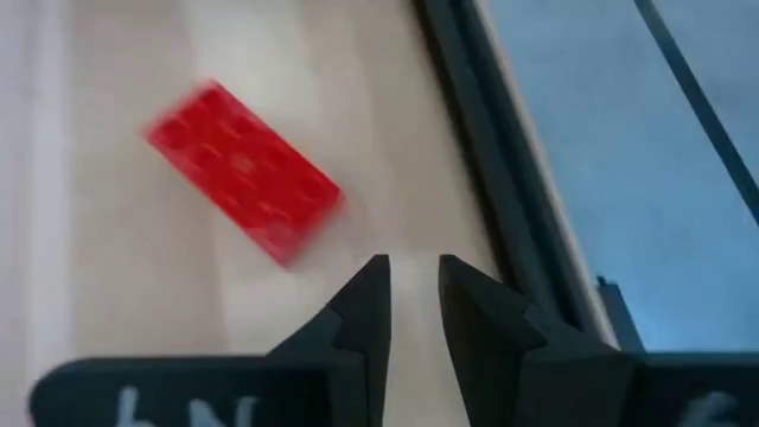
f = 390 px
alignment move for the red block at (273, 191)?
A: 4.5 cm left, 1.7 cm up
B: 4.5 cm right, 1.7 cm up
A: 4.5 cm left, 1.7 cm up
Looking at this photo, what's the depth of the red block?
A: 12.9 cm
B: 8.1 cm
A: 12.9 cm
